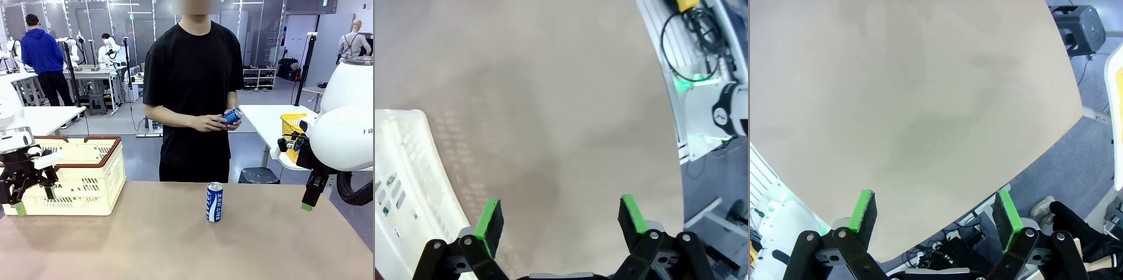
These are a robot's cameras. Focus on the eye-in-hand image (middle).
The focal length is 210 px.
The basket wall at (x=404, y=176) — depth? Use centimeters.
16.9 cm.
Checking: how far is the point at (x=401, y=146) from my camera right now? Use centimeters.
17.4 cm.
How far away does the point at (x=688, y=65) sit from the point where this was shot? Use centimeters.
45.3 cm.
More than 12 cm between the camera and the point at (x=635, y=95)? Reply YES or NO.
YES.
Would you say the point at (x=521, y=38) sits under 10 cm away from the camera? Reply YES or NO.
NO.
